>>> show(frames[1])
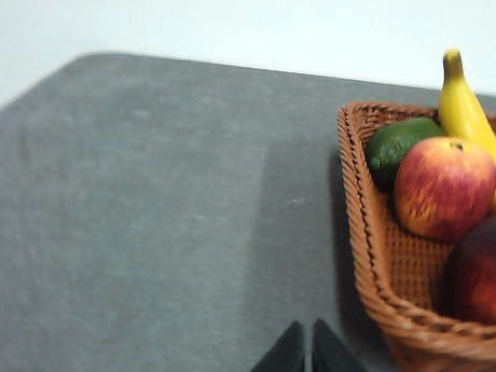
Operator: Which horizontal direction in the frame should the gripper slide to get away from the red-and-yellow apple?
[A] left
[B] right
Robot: A
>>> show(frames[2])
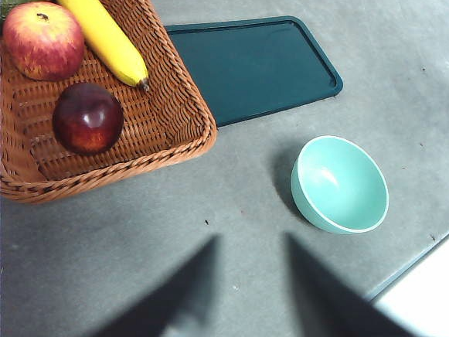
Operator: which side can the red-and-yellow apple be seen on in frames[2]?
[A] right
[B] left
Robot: B
